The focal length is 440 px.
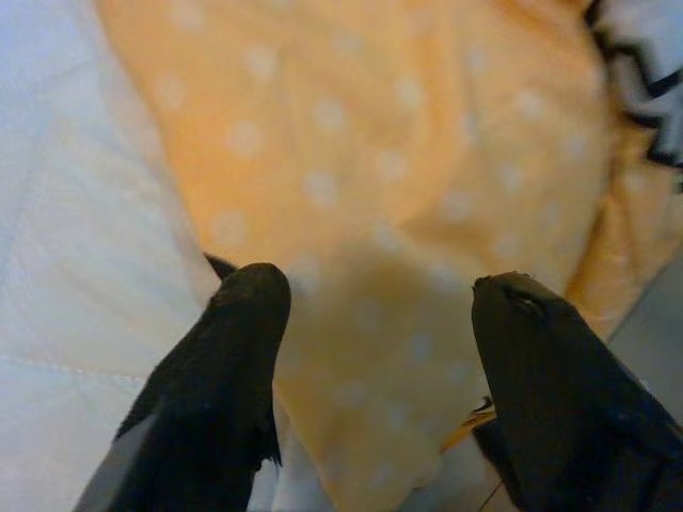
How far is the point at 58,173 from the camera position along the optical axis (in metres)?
0.141

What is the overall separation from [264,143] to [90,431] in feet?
0.327

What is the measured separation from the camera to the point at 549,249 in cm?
17.8

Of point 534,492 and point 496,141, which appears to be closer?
point 534,492

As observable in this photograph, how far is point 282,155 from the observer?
12.9 centimetres

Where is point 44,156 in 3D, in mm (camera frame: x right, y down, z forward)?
(-99, -34, 142)

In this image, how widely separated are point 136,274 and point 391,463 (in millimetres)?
114

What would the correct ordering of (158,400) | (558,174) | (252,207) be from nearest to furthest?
(158,400) → (252,207) → (558,174)

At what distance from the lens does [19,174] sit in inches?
5.51

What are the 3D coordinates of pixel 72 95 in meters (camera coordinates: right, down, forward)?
(-0.093, -0.056, 0.147)

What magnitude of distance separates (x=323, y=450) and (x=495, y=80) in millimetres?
139

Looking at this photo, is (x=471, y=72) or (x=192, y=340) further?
(x=471, y=72)

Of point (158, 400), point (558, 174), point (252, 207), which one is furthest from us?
point (558, 174)

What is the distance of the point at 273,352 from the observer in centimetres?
9.3

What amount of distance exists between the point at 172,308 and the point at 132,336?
0.014 m

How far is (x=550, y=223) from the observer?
0.173 meters

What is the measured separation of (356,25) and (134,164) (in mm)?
85

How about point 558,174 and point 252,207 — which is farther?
point 558,174

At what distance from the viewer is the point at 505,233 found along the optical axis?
15.7cm

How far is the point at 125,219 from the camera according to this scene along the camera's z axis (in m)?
0.139

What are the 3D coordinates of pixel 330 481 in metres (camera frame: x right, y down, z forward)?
(-0.005, 0.075, 0.146)

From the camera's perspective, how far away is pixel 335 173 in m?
0.133
